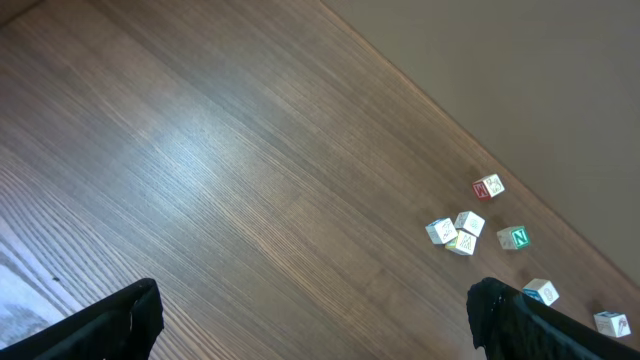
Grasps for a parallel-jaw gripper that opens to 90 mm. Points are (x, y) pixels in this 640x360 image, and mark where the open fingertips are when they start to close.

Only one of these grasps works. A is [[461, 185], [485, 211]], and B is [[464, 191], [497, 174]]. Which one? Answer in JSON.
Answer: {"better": "B", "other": "slips"}

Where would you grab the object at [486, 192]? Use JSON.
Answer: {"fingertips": [[472, 175], [495, 200]]}

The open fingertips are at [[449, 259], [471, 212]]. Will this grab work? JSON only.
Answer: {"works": true}

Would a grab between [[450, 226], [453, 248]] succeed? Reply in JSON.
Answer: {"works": false, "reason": "too_narrow"}

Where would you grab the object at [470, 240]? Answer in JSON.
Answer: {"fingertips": [[446, 213], [456, 262]]}

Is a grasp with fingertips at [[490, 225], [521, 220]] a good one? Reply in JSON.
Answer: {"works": false, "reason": "slips"}

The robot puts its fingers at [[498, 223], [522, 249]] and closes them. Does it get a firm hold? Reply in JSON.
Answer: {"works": true}

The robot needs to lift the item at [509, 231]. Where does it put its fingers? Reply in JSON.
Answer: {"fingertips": [[491, 224], [527, 250]]}

